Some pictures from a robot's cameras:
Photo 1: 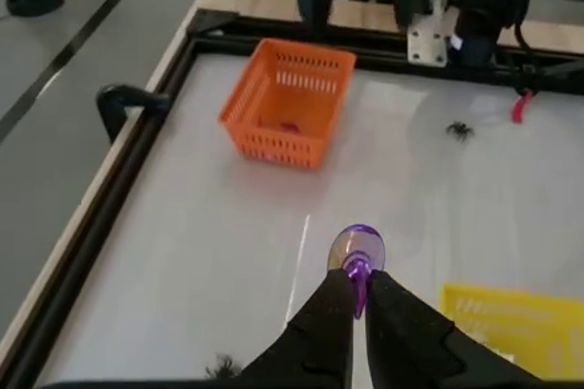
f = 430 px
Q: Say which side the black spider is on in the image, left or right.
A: right
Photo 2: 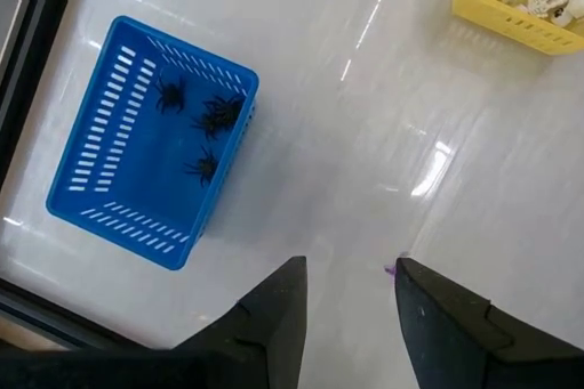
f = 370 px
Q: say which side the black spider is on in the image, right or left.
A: left
